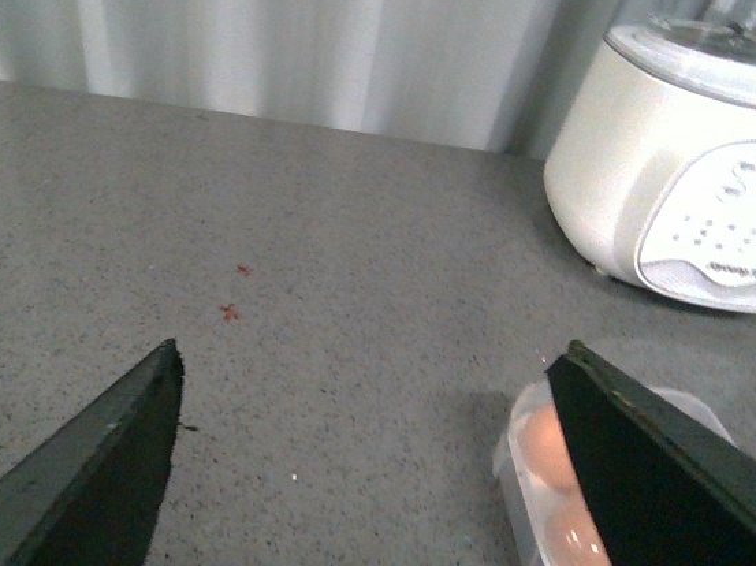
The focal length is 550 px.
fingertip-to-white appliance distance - 36.8 centimeters.
